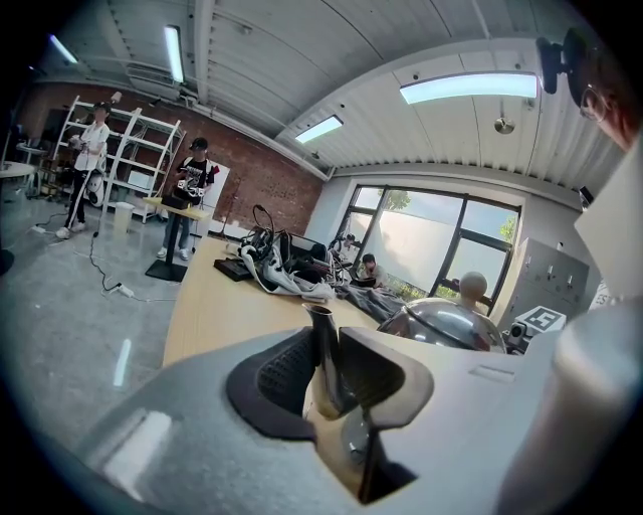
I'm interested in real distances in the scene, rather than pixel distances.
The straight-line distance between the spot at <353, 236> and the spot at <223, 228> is 2.82 m.
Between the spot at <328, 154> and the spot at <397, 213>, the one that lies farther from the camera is the spot at <328, 154>.
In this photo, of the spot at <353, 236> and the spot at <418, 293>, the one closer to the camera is the spot at <418, 293>.
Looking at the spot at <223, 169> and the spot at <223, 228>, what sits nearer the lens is the spot at <223, 169>.
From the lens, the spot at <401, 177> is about 2.56 m away.
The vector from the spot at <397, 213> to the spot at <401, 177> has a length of 0.72 m.
